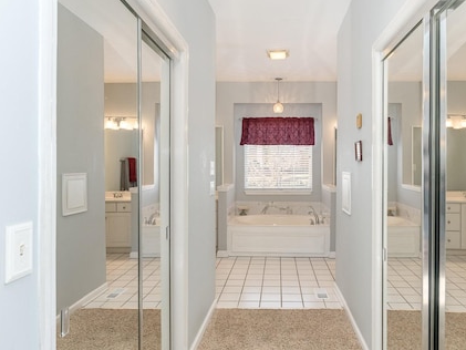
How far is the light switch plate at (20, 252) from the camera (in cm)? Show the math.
Endpoints: (19, 223), (18, 278)
Real size ~ 12.6 cm
Size in the image = sqrt((19 - 18)**2 + (278 - 223)**2) = 55 px
Focal length ~ 370 px
Distance = focal length * real size / size in the image = 370 * 12.6 / 55 = 84.8 cm
